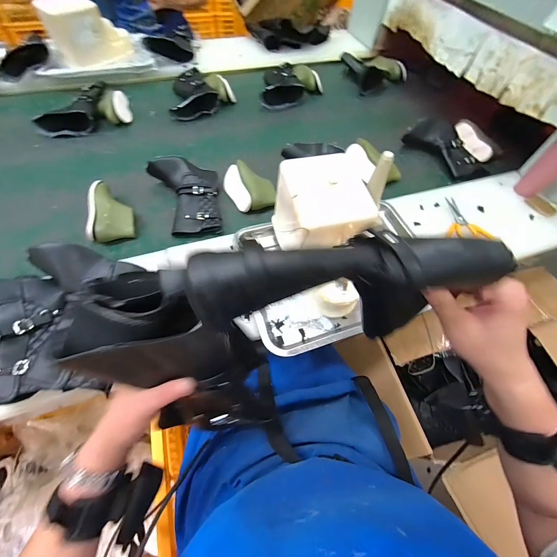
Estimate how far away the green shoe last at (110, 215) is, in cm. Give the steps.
Opposite edges: (101, 180), (101, 243)
True size: about 15.0 cm
Size in pixels = 243 - 180 = 63 px
Focal length: about 270 px
Depth = focal length * true size / size in pixels = 270 * 15.0 / 63 = 64.3 cm
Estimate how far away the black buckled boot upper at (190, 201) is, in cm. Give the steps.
Opposite edges: (181, 157), (181, 236)
True size: about 19.8 cm
Size in pixels = 236 - 157 = 79 px
Depth = focal length * true size / size in pixels = 270 * 19.8 / 79 = 67.7 cm
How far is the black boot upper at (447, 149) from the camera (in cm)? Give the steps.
Opposite edges: (417, 121), (489, 173)
True size: about 26.6 cm
Size in pixels = sqrt((489 - 417)^2 + (173 - 121)^2) = 89 px
Depth = focal length * true size / size in pixels = 270 * 26.6 / 89 = 80.7 cm
